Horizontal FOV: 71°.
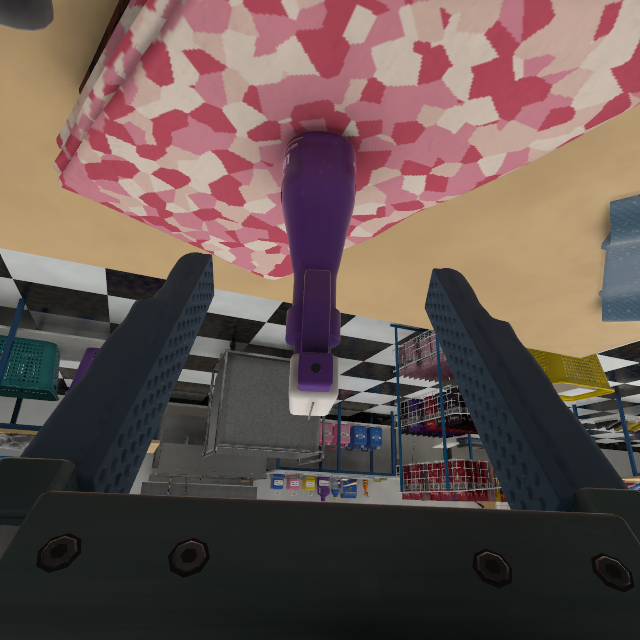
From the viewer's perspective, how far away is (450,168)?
335mm

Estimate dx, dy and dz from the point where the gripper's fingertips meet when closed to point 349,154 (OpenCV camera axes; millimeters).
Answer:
(19, -95, 131)

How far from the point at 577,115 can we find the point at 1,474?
0.342 m

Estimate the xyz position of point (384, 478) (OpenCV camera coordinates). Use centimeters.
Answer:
(79.2, 194.7, 555.0)

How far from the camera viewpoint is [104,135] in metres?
0.315

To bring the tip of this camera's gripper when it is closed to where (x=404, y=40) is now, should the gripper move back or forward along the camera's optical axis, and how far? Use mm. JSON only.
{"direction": "forward", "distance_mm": 77}

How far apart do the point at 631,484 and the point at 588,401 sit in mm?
895

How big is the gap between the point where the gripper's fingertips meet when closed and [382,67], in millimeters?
164

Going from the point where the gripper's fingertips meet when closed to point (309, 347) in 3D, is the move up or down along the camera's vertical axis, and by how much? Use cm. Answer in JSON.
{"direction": "down", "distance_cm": 2.8}

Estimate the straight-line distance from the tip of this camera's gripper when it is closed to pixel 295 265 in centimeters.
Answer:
11.8

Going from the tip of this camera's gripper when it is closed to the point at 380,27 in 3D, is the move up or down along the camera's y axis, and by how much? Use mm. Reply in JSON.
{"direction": "up", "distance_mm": 140}

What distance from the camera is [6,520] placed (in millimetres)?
65

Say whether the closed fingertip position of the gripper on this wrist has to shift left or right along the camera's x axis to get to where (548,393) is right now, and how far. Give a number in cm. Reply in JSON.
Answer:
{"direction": "right", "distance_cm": 5.2}

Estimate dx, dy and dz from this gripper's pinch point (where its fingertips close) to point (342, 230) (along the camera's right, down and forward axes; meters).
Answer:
(0.014, -0.042, 0.118)

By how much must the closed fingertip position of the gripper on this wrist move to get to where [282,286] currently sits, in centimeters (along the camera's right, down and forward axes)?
(-6.6, -4.4, 62.4)

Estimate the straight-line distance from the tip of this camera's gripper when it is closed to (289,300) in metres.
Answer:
0.680

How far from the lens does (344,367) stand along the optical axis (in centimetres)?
404.8

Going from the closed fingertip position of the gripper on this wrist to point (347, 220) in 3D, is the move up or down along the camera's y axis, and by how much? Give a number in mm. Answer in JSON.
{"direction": "up", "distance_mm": 50}

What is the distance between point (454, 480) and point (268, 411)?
140.9cm

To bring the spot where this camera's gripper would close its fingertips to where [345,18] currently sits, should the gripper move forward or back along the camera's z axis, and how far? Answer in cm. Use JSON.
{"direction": "forward", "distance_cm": 6.6}
